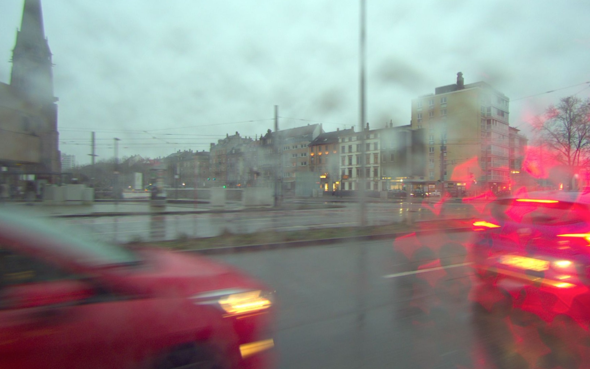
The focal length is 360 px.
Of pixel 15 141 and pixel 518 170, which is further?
pixel 518 170

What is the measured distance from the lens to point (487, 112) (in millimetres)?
79091

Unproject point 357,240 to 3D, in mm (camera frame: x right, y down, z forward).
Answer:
(1597, 1359, 9037)

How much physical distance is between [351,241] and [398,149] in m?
5.25

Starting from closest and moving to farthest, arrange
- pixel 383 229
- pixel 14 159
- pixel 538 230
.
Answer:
pixel 538 230
pixel 383 229
pixel 14 159

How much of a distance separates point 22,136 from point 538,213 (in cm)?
2929

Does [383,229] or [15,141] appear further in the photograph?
[15,141]

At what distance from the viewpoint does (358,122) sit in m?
11.1

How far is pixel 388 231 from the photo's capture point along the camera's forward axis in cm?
994

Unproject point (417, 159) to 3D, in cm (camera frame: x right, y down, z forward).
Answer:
(423, -82, 1222)

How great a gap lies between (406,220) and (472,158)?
2904 inches

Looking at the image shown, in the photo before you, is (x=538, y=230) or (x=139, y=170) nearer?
(x=538, y=230)

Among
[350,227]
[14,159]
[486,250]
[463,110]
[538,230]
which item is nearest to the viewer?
[538,230]

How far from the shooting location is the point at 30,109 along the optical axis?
24.9 metres

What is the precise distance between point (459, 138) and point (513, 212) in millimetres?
82434

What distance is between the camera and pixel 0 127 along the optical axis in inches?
883

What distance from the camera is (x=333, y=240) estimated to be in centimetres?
882

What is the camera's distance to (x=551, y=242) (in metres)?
4.29

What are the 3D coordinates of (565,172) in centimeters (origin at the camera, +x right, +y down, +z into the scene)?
(5675, -239, 7399)

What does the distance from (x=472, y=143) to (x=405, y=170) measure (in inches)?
2895

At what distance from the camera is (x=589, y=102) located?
19.3 meters

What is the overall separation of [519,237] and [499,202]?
49cm

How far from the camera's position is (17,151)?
936 inches
